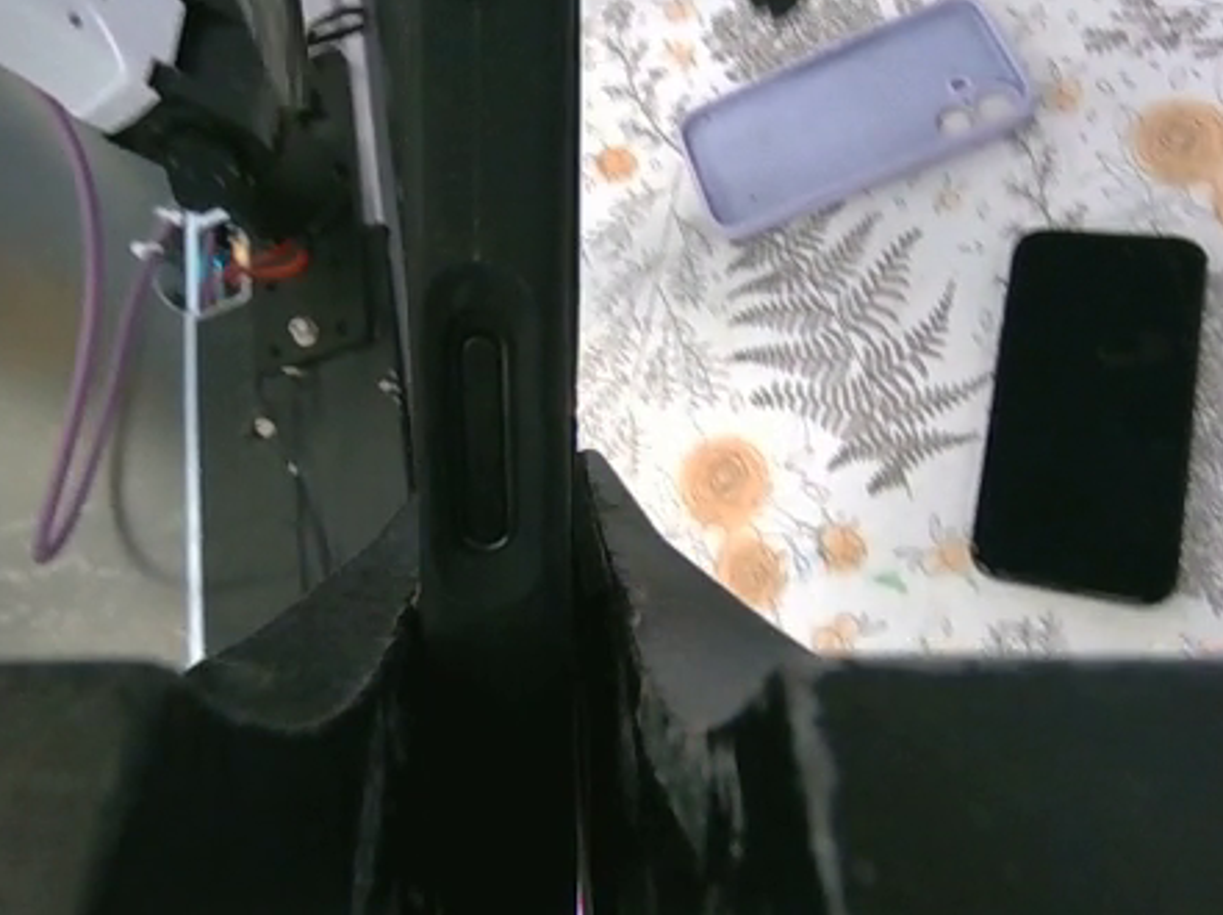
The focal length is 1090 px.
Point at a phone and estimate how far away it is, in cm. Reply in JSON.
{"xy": [1102, 339], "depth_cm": 42.5}
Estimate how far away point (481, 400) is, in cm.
7.9
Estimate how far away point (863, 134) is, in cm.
50.1
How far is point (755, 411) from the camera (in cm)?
47.6
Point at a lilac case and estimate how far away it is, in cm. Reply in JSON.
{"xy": [922, 90], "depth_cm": 49.8}
